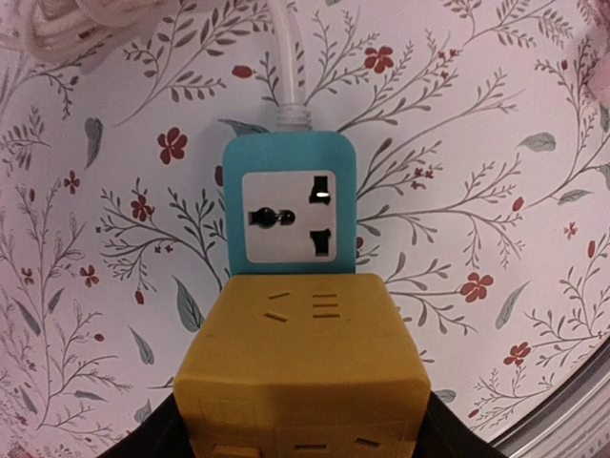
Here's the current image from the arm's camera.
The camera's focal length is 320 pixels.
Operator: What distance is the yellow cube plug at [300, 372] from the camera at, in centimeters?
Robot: 6.6
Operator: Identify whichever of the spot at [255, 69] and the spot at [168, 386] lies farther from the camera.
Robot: spot at [168, 386]
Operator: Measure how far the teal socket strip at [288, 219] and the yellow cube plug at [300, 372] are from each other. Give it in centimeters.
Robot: 6.2
